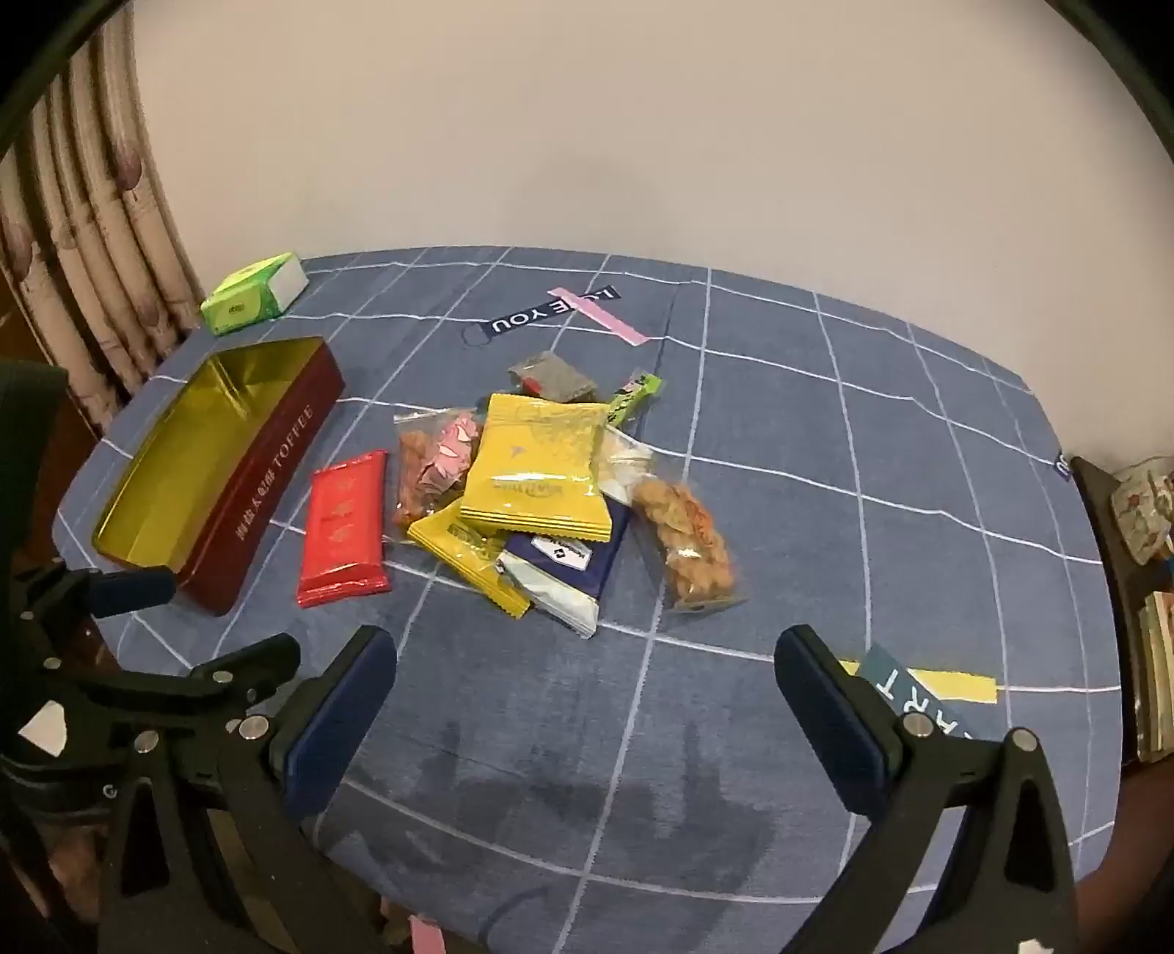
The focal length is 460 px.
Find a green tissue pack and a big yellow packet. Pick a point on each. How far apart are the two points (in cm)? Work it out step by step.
Green tissue pack: pixel (263, 289), depth ≈ 42.1 cm
Big yellow packet: pixel (532, 478), depth ≈ 21.8 cm
Gap in the image plane ≈ 45.7 cm
Depth gap = 42.1 - 21.8 = 20.3 cm
Distance = √(gap in the image plane² + depth gap²) = √(45.7² + 20.3²) = 50.0 cm
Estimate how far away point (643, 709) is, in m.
0.20
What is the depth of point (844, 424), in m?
0.31
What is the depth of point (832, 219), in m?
0.37
